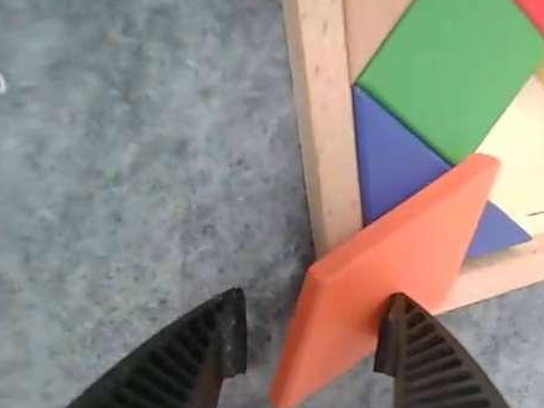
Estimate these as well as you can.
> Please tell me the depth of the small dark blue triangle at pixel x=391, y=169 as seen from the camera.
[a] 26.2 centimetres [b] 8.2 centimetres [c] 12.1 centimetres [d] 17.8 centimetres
c
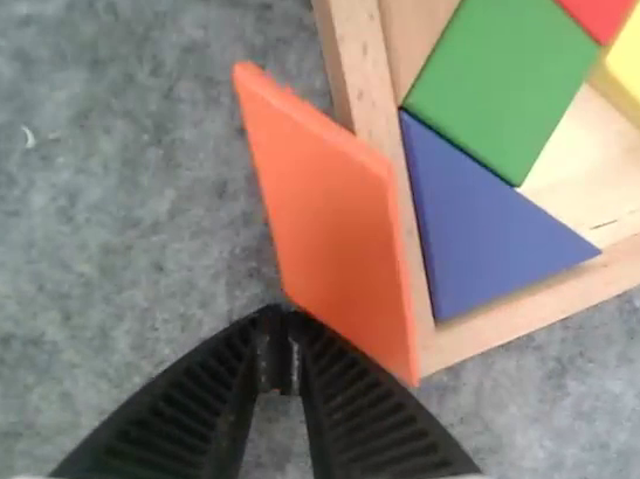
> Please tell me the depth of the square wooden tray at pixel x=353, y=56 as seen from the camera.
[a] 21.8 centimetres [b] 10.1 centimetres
b
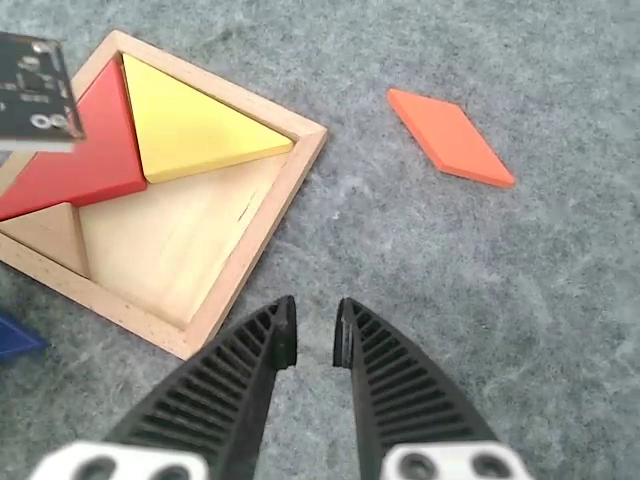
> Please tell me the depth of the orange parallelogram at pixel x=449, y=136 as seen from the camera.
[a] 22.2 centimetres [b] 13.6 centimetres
a
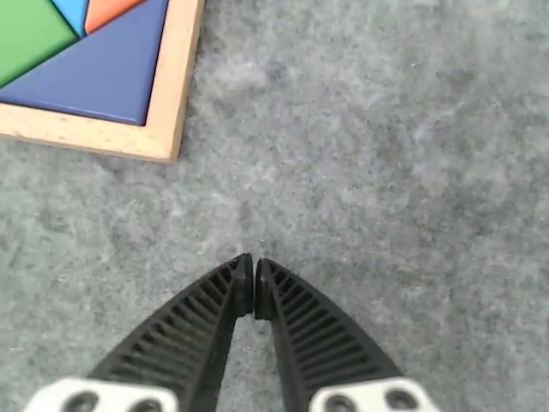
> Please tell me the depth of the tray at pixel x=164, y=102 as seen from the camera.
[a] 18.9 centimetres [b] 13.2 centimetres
b
